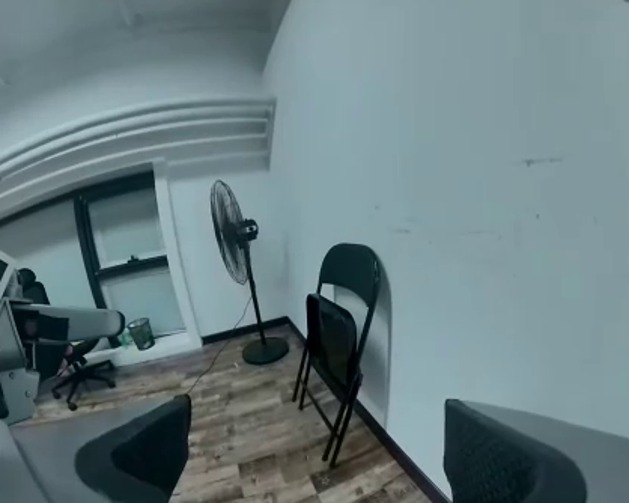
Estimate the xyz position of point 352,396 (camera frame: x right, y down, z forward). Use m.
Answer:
(0.147, 0.541, 0.735)

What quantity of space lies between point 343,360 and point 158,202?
194.0 centimetres

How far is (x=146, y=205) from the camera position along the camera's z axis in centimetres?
197.8

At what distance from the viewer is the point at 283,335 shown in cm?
209.5

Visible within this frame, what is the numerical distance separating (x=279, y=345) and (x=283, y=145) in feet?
5.301

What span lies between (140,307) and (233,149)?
1.825 meters

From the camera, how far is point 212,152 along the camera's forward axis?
6.405 feet

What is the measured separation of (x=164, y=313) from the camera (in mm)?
2068

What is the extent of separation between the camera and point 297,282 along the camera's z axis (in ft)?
5.855

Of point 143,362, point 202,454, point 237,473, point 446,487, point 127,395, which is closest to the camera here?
point 446,487

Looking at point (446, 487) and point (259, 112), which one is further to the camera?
point (259, 112)

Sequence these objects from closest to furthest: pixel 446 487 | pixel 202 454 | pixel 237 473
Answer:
pixel 446 487, pixel 237 473, pixel 202 454

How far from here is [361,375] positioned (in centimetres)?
74.1

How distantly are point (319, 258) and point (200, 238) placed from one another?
124.0 cm

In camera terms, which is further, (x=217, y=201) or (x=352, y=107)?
(x=217, y=201)

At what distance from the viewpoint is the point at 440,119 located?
50.7 cm

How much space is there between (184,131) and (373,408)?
2.452 m

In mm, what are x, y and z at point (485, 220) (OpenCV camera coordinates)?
(372, -81, 438)

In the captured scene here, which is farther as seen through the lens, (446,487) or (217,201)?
(217,201)

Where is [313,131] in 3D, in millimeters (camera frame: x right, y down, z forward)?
(-4, -629, 1162)

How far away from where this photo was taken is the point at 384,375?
0.826 meters

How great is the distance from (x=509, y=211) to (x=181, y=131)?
2264 millimetres

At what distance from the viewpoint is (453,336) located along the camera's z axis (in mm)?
524
